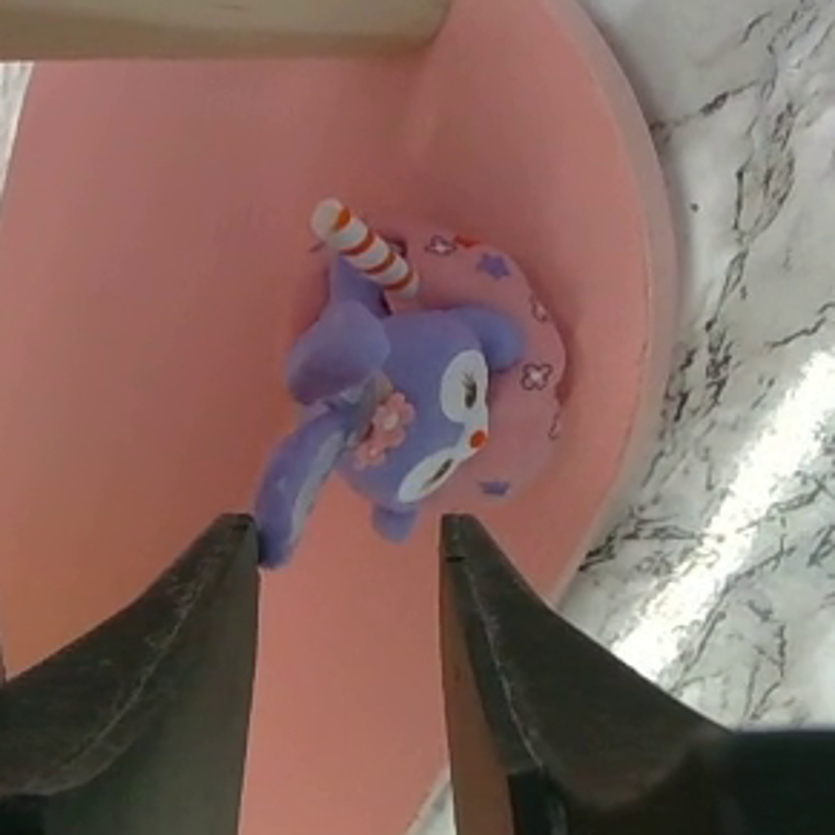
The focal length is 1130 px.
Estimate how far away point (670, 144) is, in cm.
23.2
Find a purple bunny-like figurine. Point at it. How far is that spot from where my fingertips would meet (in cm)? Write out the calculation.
Where the fingertips would meet: at (346, 545), depth ≈ 14.9 cm
Purple bunny-like figurine: at (388, 383), depth ≈ 19.1 cm
Forward = object depth - fingertip depth = 19.1 - 14.9 = 4.2 cm
Right of the fingertips ≈ 0.5 cm
Down from the fingertips ≈ -2.2 cm
Total distance = sqrt(forward^2 + right^2 + down^2) = sqrt(4.2^2 + 0.5^2 + (-2.2)^2) = 4.8 cm
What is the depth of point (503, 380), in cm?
21.3
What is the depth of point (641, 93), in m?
0.232
